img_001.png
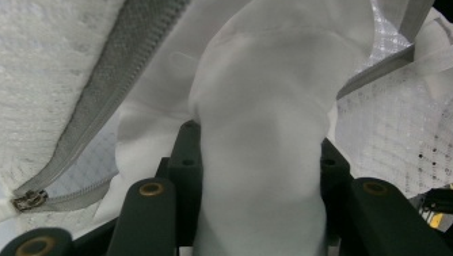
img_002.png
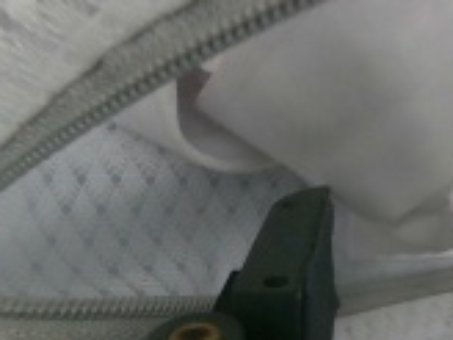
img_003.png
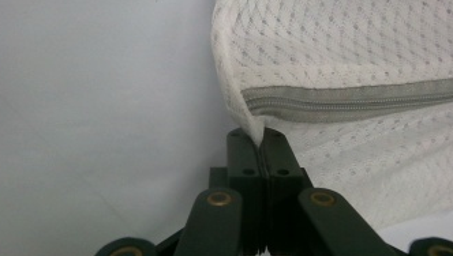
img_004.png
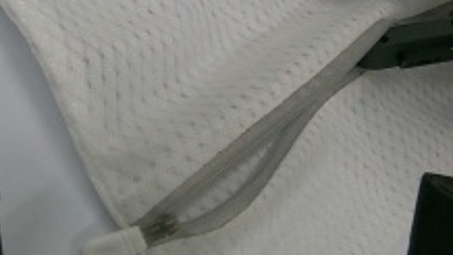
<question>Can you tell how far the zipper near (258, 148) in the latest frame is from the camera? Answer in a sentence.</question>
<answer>From the lens, the zipper near (258, 148) in the latest frame is about 18 cm away.</answer>
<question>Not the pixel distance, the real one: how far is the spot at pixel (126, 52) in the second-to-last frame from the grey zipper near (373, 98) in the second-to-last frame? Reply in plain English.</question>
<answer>Straight-line distance, the spot at pixel (126, 52) in the second-to-last frame to the grey zipper near (373, 98) in the second-to-last frame: 12 cm.</answer>
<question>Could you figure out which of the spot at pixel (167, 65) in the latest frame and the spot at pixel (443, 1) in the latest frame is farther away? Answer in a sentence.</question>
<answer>Between the spot at pixel (167, 65) in the latest frame and the spot at pixel (443, 1) in the latest frame, the one lying at greater depth is the spot at pixel (443, 1) in the latest frame.</answer>
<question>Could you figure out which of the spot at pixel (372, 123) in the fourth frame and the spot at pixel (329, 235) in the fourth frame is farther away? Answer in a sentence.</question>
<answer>Between the spot at pixel (372, 123) in the fourth frame and the spot at pixel (329, 235) in the fourth frame, the object deeper in the scene is the spot at pixel (372, 123) in the fourth frame.</answer>
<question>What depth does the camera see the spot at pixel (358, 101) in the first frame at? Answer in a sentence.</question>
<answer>As far as I can tell, the spot at pixel (358, 101) in the first frame is 18 cm from the camera.</answer>
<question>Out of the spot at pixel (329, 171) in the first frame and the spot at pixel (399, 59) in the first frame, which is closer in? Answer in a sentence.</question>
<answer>Comparing the spot at pixel (329, 171) in the first frame with the spot at pixel (399, 59) in the first frame, the nearer to the camera is the spot at pixel (329, 171) in the first frame.</answer>
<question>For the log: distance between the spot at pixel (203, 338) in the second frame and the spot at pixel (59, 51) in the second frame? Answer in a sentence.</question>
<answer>A straight line from the spot at pixel (203, 338) in the second frame to the spot at pixel (59, 51) in the second frame would be 4 cm long.</answer>
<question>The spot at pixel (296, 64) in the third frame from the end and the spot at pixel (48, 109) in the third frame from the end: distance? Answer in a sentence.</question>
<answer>The Euclidean distance from the spot at pixel (296, 64) in the third frame from the end to the spot at pixel (48, 109) in the third frame from the end measures 5 cm.</answer>
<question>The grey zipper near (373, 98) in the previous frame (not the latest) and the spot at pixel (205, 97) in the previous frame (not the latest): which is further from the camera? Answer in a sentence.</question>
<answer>Seen from the camera, of the grey zipper near (373, 98) in the previous frame (not the latest) and the spot at pixel (205, 97) in the previous frame (not the latest) the further one is the grey zipper near (373, 98) in the previous frame (not the latest).</answer>
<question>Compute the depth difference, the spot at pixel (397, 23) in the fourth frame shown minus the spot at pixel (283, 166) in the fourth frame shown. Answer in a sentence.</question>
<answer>Taking the spot at pixel (283, 166) in the fourth frame shown as the reference, the spot at pixel (397, 23) in the fourth frame shown is farther away by 5 cm.</answer>
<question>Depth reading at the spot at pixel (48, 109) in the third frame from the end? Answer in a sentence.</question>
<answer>In camera coordinates, the spot at pixel (48, 109) in the third frame from the end has a depth of 8 cm.</answer>
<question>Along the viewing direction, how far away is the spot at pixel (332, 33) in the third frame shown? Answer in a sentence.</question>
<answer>The spot at pixel (332, 33) in the third frame shown lies at roughly 14 cm from the camera.</answer>
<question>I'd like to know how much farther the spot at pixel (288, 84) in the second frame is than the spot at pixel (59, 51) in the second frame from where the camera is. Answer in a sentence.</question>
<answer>The camera's distance to the spot at pixel (288, 84) in the second frame is greater than its distance to the spot at pixel (59, 51) in the second frame by 4 cm.</answer>
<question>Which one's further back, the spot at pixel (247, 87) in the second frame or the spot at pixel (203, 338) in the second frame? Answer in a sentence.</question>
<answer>As for the spot at pixel (247, 87) in the second frame and the spot at pixel (203, 338) in the second frame, the farther away is the spot at pixel (247, 87) in the second frame.</answer>
